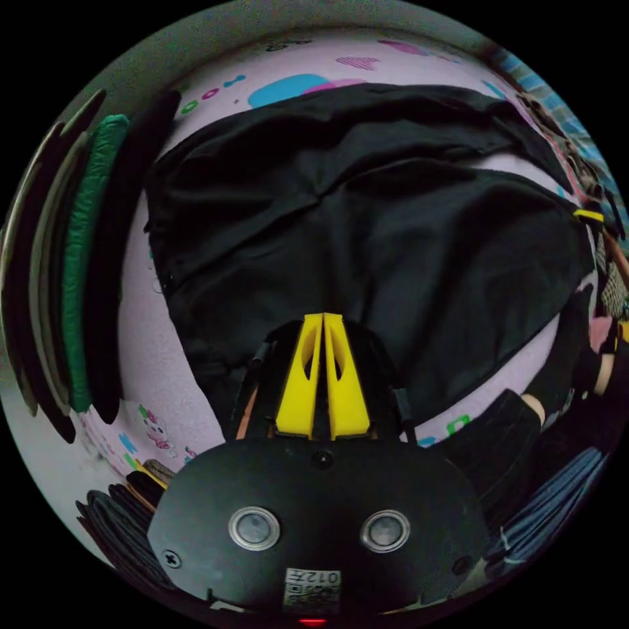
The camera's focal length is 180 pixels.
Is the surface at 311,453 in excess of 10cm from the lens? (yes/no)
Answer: No
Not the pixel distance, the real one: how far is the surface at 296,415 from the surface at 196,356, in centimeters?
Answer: 16.1cm
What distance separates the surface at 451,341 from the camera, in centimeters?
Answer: 14.4cm
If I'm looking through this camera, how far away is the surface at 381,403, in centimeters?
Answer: 6.8cm
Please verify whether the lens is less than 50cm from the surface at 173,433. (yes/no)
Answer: Yes
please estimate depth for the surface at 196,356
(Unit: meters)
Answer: 0.171m
